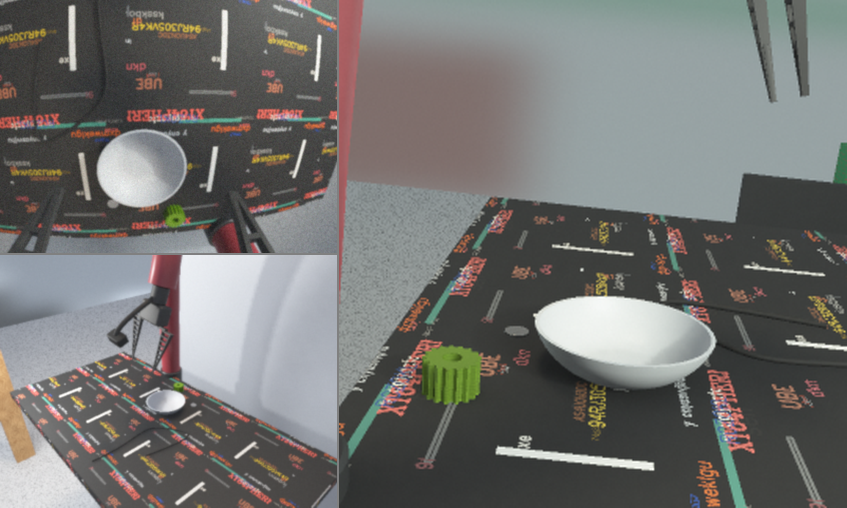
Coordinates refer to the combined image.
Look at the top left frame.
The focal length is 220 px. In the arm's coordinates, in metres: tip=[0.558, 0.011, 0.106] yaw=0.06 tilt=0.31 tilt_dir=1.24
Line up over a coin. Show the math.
Coin: at (112, 204)
Going straight down, the gripper lands at: (130, 105)
Offset right in the image ≈ -0.031 m
Offset up in the image ≈ -0.171 m
Image right, in the arm's axes = (cos(yaw), sin(yaw)) = (cos(0.06), sin(0.06)) = (0.998, 0.060)
Image up, in the arm's axes = (-sin(yaw), cos(yaw)) = (-0.060, 0.998)
Move = offset right * image right + offset up * image up = -0.031 * (0.998, 0.060) + (-0.171) * (-0.060, 0.998) = (-0.021, -0.173) m
Target = tip + move = (0.558, 0.011) + (-0.021, -0.173) = (0.537, -0.162) m
Distance to move = sqrt((-0.021)^2 + (-0.173)^2) = 0.174 m
Lined up before moving (within 0.02 m)? 0.174 >= 0.02, so no
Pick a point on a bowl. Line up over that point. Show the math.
Bowl: at (142, 168)
Going straight down, the gripper lands at: (130, 105)
Offset right in the image ≈ 0.018 m
Offset up in the image ≈ -0.100 m
Image right, in the arm's axes = (cos(yaw), sin(yaw)) = (cos(0.06), sin(0.06)) = (0.998, 0.060)
Image up, in the arm's axes = (-sin(yaw), cos(yaw)) = (-0.060, 0.998)
Move = offset right * image right + offset up * image up = 0.018 * (0.998, 0.060) + (-0.100) * (-0.060, 0.998) = (0.024, -0.099) m
Target = tip + move = (0.558, 0.011) + (0.024, -0.099) = (0.582, -0.088) m
Distance to move = sqrt(0.024^2 + (-0.099)^2) = 0.102 m
Lined up before moving (within 0.02 m)? 0.102 >= 0.02, so no
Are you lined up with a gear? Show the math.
Gear: at (173, 213)
Going straight down, the gripper lands at: (130, 105)
Offset right in the image ≈ 0.073 m
Offset up in the image ≈ -0.183 m
Image right, in the arm's axes = (cos(yaw), sin(yaw)) = (cos(0.06), sin(0.06)) = (0.998, 0.060)
Image up, in the arm's axes = (-sin(yaw), cos(yaw)) = (-0.060, 0.998)
Move = offset right * image right + offset up * image up = 0.073 * (0.998, 0.060) + (-0.183) * (-0.060, 0.998) = (0.084, -0.178) m
Target = tip + move = (0.558, 0.011) + (0.084, -0.178) = (0.642, -0.167) m
Distance to move = sqrt(0.084^2 + (-0.178)^2) = 0.197 m
Lined up (within 0.02 m)? 0.197 >= 0.02, so no
